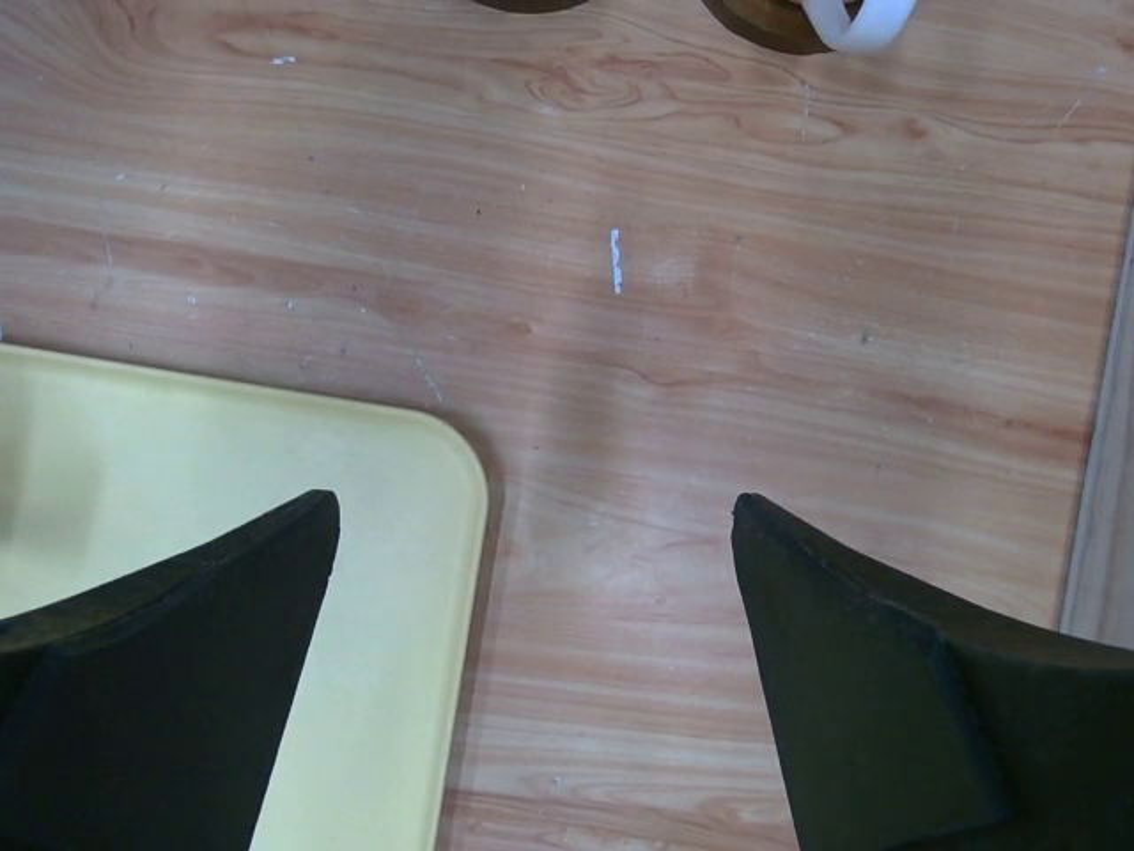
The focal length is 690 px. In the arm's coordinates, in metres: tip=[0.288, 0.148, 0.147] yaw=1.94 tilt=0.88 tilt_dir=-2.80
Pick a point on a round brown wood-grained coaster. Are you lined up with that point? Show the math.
Round brown wood-grained coaster: pixel (762, 27)
Spot straight below the gripper: (534, 472)
Gap right in the picture ≈ 0.090 m
Gap up in the picture ≈ 0.177 m
Picture right, in the arm's axes = (cos(yaw), sin(yaw)) = (cos(1.94), sin(1.94)) = (-0.361, 0.933)
Picture up, in the arm's axes = (-sin(yaw), cos(yaw)) = (-0.933, -0.361)
Move = gap right × picture right + gap up × picture up = 0.090 × (-0.361, 0.933) + 0.177 × (-0.933, -0.361) = (-0.198, 0.020) m
Target = tip + move = (0.288, 0.148) + (-0.198, 0.020) = (0.090, 0.168) m
Distance to move = √((-0.198)² + 0.020²) = 0.199 m
Lined up (within 0.02 m)? 0.199 ≥ 0.02, so no
